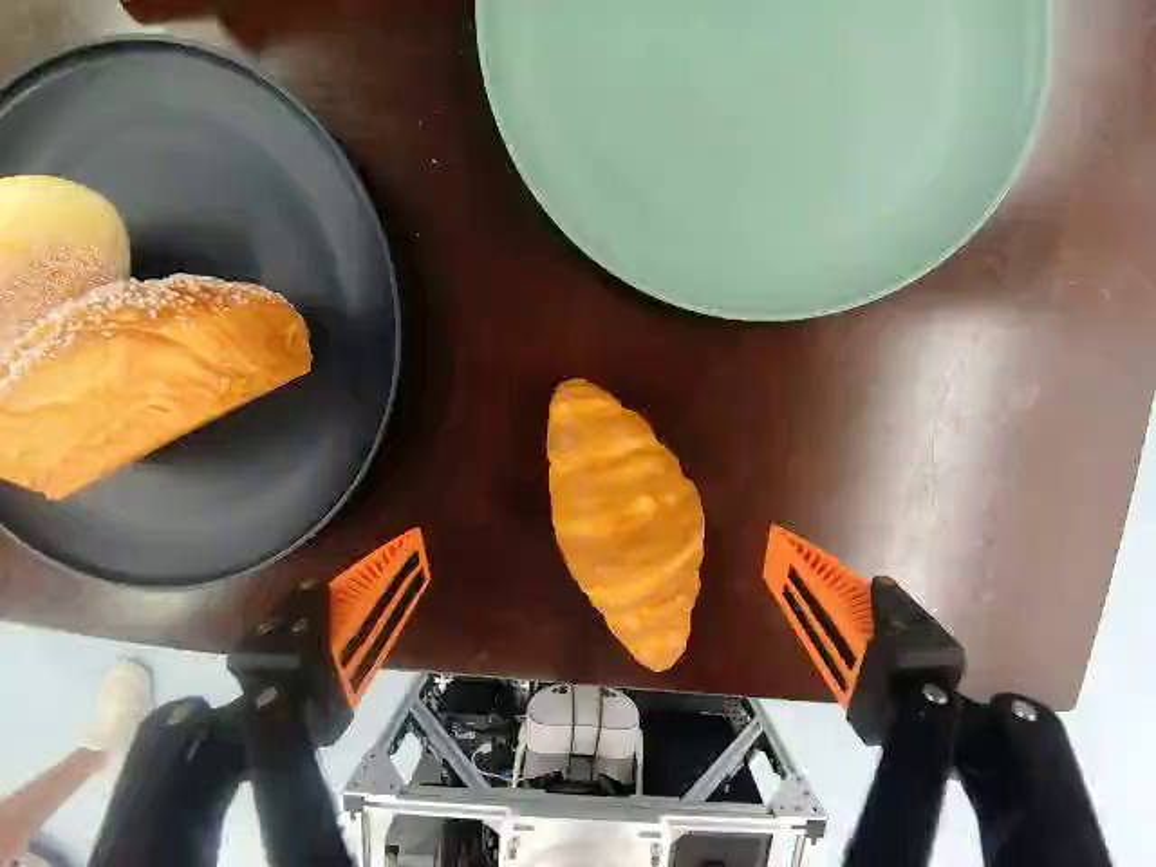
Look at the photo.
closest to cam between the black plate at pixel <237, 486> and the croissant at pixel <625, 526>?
The croissant.

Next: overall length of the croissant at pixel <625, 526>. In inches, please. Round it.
5 inches.

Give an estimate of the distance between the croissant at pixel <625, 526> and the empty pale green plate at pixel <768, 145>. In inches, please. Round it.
7 inches.

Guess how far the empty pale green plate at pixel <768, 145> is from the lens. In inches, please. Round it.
8 inches.

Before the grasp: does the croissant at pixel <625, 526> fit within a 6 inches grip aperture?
Yes.

